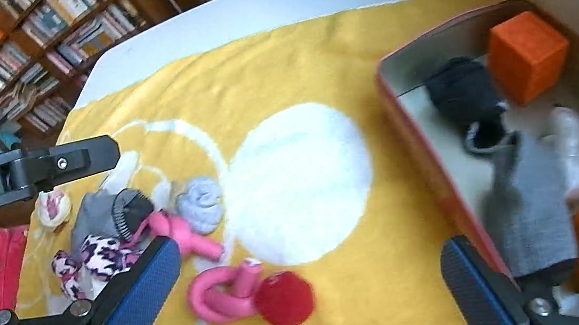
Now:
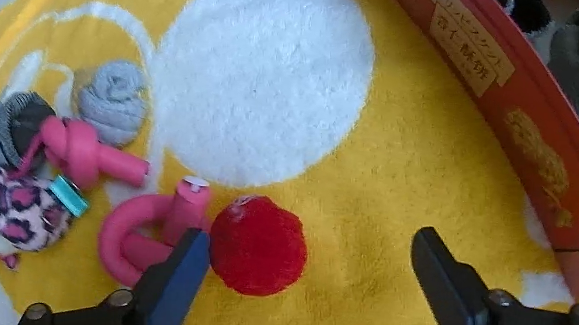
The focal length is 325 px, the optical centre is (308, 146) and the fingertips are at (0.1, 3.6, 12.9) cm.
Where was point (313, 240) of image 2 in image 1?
[322, 298]
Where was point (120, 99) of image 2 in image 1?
[206, 205]
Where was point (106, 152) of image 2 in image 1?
[196, 238]
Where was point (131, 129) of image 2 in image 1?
[213, 224]
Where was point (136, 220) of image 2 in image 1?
[214, 281]
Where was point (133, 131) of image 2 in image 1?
[213, 225]
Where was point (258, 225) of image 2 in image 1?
[286, 286]
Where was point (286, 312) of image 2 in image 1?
out of view
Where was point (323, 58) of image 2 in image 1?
[338, 180]
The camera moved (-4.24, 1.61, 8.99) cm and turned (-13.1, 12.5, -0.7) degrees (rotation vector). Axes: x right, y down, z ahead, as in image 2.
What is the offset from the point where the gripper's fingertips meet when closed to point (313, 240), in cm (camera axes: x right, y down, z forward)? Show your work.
Match in image 1: (322, 298)
Lens distortion: significant, but it mostly cancels in the depth
Corrected for the turn = (322, 298) rotated by (13.1, -12.5, 0.7) degrees = (251, 216)
Shift in x = 251 - 313 = -62 px
Pixels from centre = 251 - 308 = -57 px
Depth = (focal length * move right - pixels from centre * move ahead) / shift = (325 * (-4.24) - (-57) * 8.99) / (-62) = (-1378 - (-512.43)) / (-62) = -865.57 / (-62) = 14.0 cm
Right of the camera ≈ 0.2 cm
Down from the camera ≈ 4.2 cm
Offset = (right, down, depth) - fingertips = (0.2, 4.2, 14.0) - (0.1, 3.6, 12.9) = (0.1, 0.6, 1.1) cm
Would closing now pinch that exact spot? maybe
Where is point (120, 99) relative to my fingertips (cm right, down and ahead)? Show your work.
Match in image 1: (206, 205)
Lens distortion: too large to triangulate
Depth ≈ 15.3 cm
Right of the camera ≈ -10.1 cm
Down from the camera ≈ -2.6 cm
Offset = (right, down, depth) - fingertips = (-10.1, -2.6, 15.3) - (0.1, 3.6, 12.9) = (-10.2, -6.2, 2.4) cm
Would closing now pinch that exact spot? no
